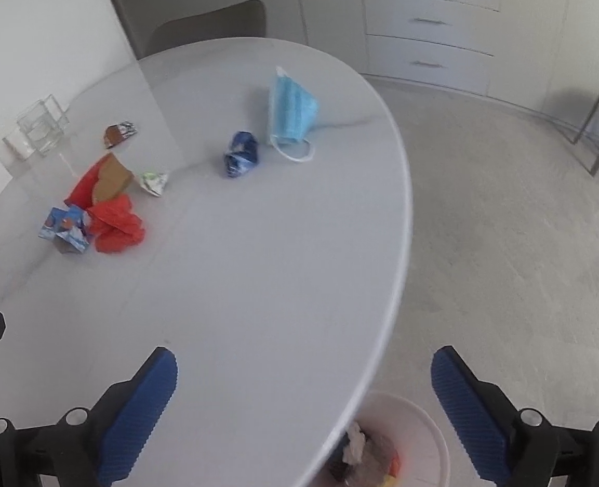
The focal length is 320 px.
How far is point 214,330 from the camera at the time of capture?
261 millimetres

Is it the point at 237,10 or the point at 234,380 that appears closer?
the point at 234,380

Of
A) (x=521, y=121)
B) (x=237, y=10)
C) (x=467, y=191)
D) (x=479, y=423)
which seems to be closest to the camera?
(x=479, y=423)

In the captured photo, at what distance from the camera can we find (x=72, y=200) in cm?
34.9

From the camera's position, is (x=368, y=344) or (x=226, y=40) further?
(x=226, y=40)

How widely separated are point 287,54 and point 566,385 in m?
1.280

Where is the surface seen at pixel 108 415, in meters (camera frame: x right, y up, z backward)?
(-0.051, -0.044, -0.065)

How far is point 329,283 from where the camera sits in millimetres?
271

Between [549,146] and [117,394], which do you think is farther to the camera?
[549,146]

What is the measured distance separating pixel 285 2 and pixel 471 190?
1.608 metres

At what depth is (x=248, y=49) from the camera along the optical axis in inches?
25.52

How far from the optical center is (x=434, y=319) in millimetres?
963

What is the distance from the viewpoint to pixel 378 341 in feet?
0.771

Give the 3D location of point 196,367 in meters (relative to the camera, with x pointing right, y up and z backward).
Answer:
(-0.086, -0.102, -0.244)

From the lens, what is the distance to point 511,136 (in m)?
1.434

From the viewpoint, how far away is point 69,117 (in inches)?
26.80

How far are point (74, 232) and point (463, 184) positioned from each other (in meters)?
1.403

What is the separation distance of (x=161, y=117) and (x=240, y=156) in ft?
0.870

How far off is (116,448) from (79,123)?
0.836 m

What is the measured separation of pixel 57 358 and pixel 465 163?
159.5 cm

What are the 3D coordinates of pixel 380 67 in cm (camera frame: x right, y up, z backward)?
(51.5, 115.0, -181.4)

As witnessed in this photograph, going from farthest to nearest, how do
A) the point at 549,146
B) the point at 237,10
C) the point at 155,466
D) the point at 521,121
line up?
the point at 521,121
the point at 549,146
the point at 237,10
the point at 155,466

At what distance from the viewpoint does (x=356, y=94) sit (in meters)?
0.444
